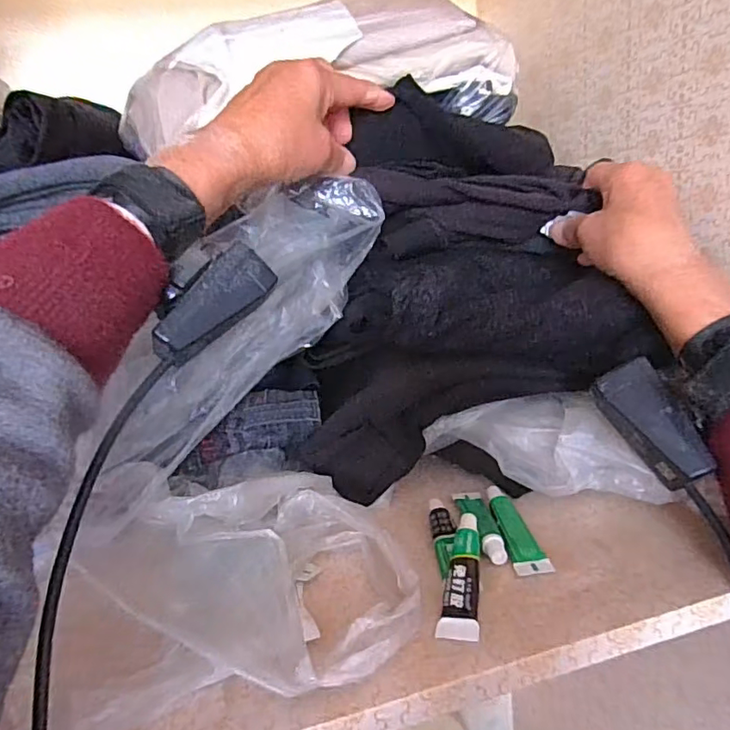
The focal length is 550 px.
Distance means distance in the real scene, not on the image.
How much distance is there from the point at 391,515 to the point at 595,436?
132mm

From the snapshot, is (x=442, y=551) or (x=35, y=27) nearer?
(x=442, y=551)

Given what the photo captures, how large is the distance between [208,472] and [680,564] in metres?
0.27

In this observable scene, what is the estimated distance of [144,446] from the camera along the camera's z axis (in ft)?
1.00

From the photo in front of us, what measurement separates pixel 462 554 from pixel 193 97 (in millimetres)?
344

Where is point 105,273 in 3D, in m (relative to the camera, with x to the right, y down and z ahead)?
(-0.104, -0.037, 0.219)

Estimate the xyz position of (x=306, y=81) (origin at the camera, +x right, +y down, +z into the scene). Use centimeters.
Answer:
(-3.4, -16.4, 31.6)

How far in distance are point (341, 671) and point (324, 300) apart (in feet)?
0.73

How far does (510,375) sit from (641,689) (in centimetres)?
43.9

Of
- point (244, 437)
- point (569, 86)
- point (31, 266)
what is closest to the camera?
point (31, 266)

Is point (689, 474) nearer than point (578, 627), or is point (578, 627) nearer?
point (578, 627)

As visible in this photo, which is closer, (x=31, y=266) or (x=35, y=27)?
(x=31, y=266)

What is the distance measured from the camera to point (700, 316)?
0.935 ft

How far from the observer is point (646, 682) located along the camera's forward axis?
0.56 metres

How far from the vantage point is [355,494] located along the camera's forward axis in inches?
13.52

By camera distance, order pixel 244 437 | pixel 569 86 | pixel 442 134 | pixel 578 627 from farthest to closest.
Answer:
pixel 569 86 > pixel 442 134 > pixel 244 437 > pixel 578 627

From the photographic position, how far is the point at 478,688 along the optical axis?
22.7 cm

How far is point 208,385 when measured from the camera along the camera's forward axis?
0.32m

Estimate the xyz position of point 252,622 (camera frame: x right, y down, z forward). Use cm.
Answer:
(-5.2, 11.9, 25.2)

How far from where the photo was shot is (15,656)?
180 mm

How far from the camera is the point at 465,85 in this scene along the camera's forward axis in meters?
0.41

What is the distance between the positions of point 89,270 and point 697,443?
296 mm

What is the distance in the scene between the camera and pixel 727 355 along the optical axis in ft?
0.86
